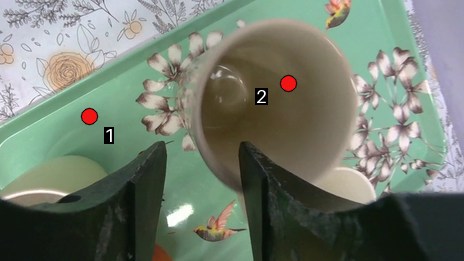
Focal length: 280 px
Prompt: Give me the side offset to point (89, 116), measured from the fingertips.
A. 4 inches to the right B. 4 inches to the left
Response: B.

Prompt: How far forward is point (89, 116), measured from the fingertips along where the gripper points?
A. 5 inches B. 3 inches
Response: B.

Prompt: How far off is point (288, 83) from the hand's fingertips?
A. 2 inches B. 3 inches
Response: B.

